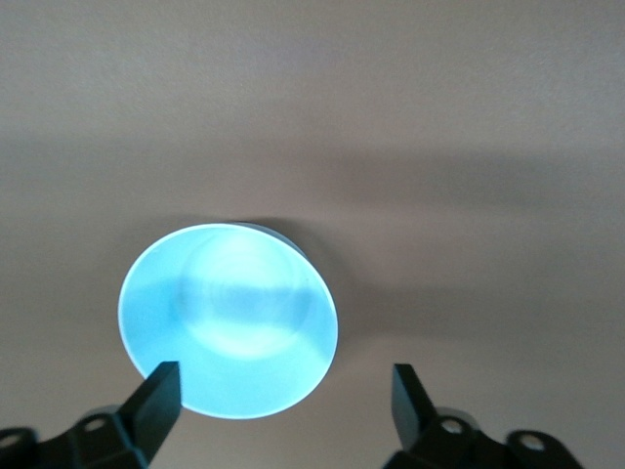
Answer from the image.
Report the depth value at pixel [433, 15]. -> About 19.8cm.
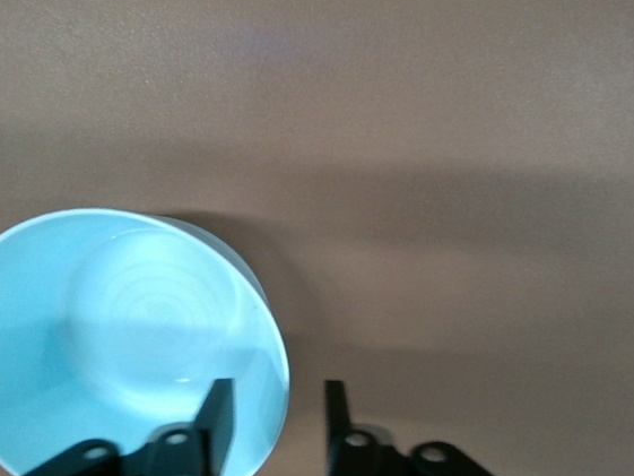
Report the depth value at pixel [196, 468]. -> About 10.6cm.
